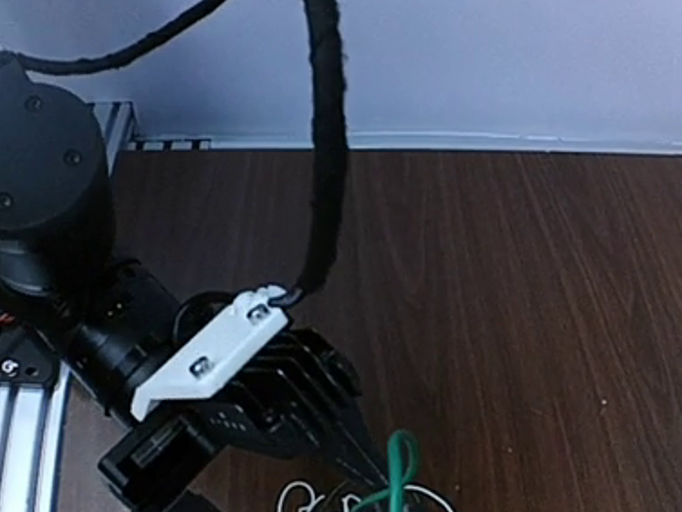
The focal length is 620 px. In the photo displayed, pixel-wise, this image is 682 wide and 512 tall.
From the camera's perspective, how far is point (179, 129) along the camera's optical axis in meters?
0.64

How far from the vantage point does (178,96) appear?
0.61 metres

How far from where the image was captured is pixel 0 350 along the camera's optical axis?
430 mm

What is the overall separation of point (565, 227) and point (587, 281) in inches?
2.39

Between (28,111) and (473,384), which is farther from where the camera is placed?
(473,384)

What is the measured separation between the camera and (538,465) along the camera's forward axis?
1.362 ft

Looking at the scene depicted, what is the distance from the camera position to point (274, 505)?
1.288 feet

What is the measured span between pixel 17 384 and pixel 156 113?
0.32 meters

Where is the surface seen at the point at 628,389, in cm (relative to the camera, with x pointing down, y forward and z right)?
(11.2, 45.2, 23.0)

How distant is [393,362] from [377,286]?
7.0 cm

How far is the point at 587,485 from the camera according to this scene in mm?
406

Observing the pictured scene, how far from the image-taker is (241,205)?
0.54 meters

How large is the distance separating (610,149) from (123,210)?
19.77 inches

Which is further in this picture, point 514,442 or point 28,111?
point 514,442

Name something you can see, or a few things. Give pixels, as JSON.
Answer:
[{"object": "green wire", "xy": [402, 473]}]

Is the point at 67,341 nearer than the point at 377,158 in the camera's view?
Yes

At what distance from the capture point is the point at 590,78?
1.980 feet

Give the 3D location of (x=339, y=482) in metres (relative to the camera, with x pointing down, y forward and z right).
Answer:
(0.155, 0.403, -0.003)
